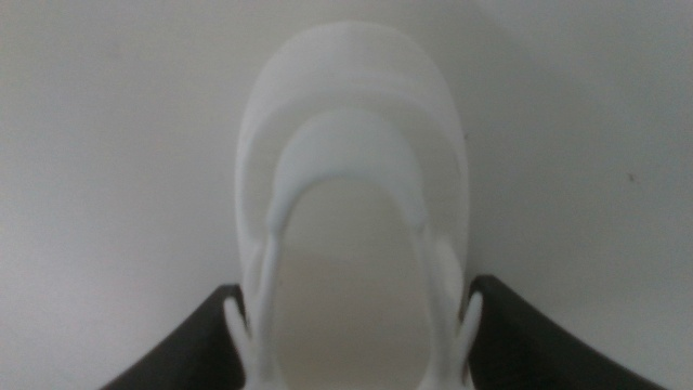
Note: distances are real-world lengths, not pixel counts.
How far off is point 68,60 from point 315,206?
0.210ft

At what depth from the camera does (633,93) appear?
11.2cm

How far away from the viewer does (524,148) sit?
0.114m

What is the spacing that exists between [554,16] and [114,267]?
0.120m

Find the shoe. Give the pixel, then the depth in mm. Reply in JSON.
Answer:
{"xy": [352, 163], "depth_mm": 109}

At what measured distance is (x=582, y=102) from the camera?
11.2 cm

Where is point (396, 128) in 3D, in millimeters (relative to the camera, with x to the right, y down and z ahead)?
(10, -15, 109)

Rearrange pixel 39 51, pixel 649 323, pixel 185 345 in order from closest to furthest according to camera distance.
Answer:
pixel 185 345
pixel 39 51
pixel 649 323

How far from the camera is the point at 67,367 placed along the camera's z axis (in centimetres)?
13.5

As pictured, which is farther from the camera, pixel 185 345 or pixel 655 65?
pixel 655 65

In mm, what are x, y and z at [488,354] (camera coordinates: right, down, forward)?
(29, 34, 105)

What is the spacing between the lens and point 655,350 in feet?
0.435

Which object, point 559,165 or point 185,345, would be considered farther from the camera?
point 559,165

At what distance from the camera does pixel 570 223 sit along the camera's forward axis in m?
0.121

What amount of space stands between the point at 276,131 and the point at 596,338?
0.322 ft

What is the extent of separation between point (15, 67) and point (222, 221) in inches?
2.25

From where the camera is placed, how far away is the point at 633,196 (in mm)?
120

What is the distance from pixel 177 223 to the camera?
0.401 ft
